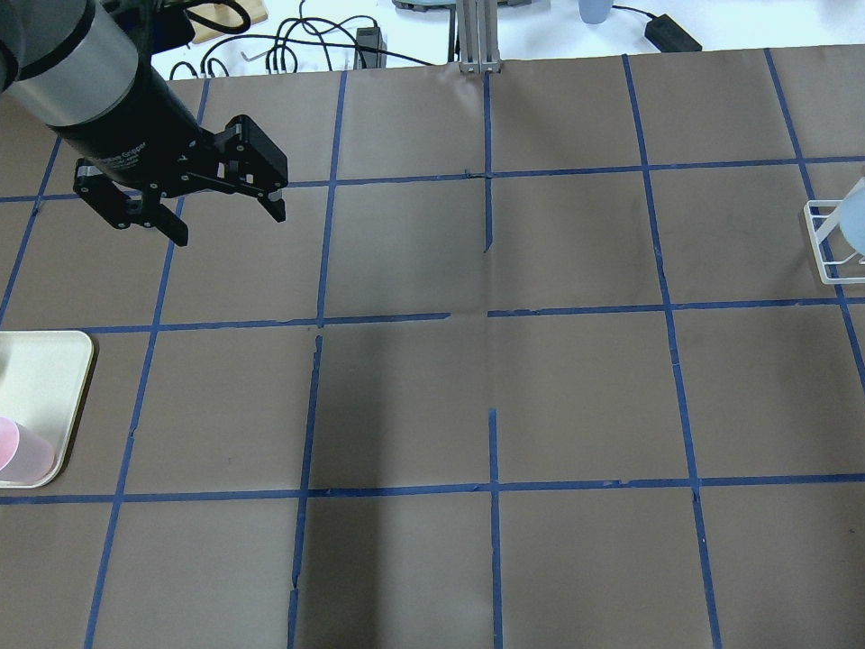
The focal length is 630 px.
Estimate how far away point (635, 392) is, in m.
0.828
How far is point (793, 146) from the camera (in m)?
0.972
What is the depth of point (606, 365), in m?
0.841
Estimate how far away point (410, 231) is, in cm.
94.7
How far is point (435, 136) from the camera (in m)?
1.025
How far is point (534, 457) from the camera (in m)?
0.796
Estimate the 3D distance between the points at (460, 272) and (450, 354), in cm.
12.8
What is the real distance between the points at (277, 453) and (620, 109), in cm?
74.2
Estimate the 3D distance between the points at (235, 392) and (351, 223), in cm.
29.8
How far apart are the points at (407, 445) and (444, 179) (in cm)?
42.2
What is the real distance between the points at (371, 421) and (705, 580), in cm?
44.8
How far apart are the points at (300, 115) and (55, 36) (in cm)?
73.8
